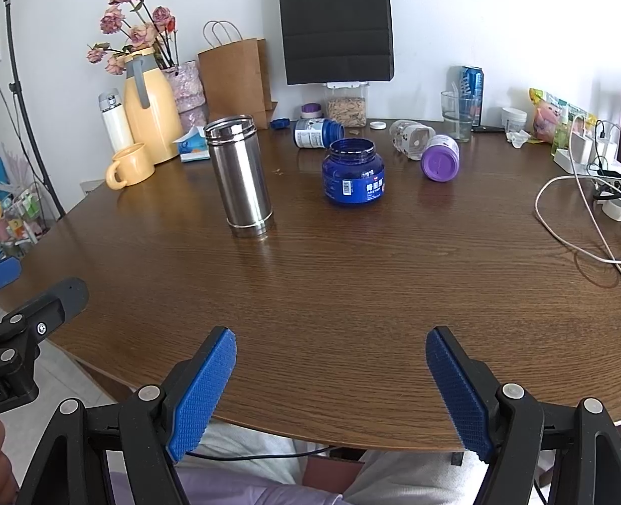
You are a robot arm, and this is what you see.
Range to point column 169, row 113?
Approximately 66.8 cm.
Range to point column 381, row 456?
Approximately 33.1 cm.
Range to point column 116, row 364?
Approximately 26.3 cm.
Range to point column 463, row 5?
Approximately 51.0 cm.
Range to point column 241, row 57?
Approximately 68.9 cm.
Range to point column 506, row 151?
Approximately 55.2 cm.
